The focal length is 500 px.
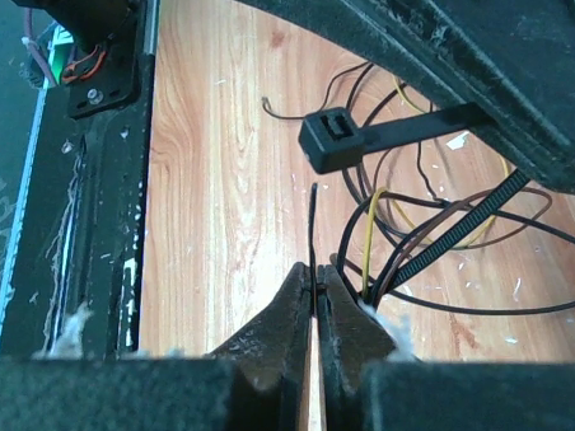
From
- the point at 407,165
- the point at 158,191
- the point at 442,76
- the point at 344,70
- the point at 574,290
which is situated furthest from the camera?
the point at 158,191

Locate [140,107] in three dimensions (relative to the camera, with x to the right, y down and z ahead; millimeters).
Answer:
(-124, -92, 426)

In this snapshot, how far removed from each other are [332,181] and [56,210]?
23.8cm

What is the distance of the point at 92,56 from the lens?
0.47 meters

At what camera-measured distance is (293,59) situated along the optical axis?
1.235 ft

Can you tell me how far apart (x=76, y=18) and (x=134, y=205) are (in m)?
0.18

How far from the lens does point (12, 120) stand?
490 mm

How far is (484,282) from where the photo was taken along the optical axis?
0.26 meters

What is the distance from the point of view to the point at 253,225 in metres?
0.33

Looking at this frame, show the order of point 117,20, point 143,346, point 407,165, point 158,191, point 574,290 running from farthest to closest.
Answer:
point 117,20 → point 158,191 → point 143,346 → point 407,165 → point 574,290

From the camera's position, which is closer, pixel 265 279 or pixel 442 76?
pixel 442 76

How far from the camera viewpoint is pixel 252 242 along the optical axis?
327 millimetres

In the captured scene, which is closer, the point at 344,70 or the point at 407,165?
the point at 407,165

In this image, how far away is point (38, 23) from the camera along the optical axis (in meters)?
0.54

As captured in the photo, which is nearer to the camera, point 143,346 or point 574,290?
point 574,290

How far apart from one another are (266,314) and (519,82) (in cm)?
6.4

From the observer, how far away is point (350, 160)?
83mm

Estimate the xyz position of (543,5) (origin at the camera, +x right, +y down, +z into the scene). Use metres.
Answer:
(0.045, -0.037, 0.084)

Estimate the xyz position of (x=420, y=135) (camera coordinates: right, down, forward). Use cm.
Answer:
(2.2, -1.4, 8.2)

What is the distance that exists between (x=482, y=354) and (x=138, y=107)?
0.33m

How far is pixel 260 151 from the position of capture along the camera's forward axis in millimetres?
354

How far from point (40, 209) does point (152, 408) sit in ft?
1.44

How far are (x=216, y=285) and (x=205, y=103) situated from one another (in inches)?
5.99
